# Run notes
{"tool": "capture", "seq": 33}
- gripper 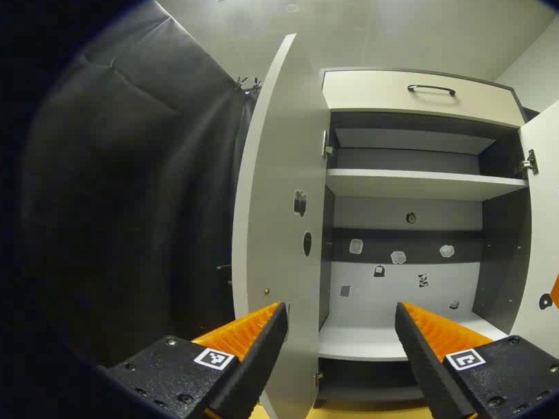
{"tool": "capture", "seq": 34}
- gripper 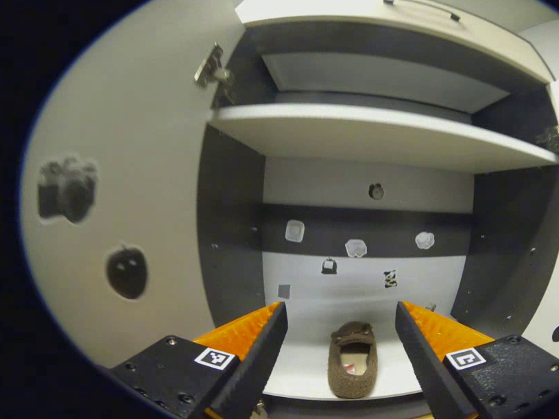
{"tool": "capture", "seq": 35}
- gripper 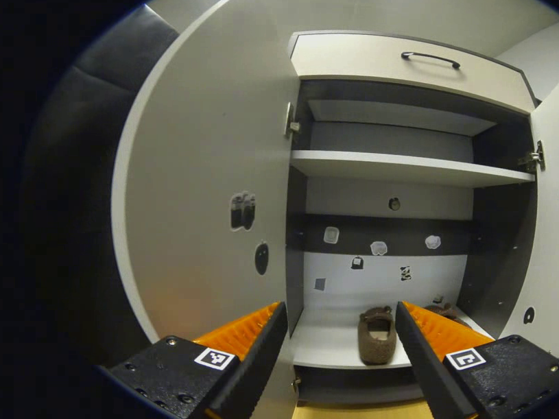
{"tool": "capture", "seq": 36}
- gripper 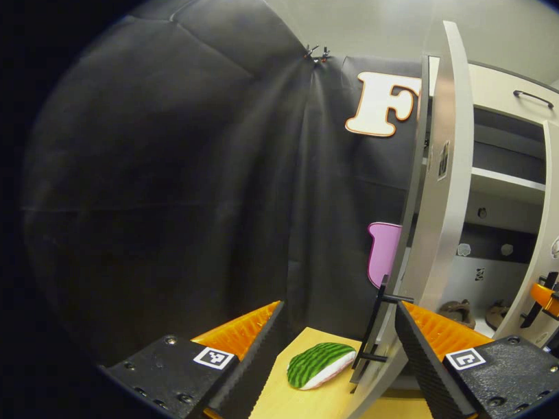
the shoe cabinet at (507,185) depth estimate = 27.1 cm
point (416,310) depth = 10.2 cm
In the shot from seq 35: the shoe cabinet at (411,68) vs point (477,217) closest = The shoe cabinet at (411,68)
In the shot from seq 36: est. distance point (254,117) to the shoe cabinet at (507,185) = 63.3 cm
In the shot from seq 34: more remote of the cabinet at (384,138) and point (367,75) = Point (367,75)
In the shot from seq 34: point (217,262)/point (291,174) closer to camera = Point (217,262)
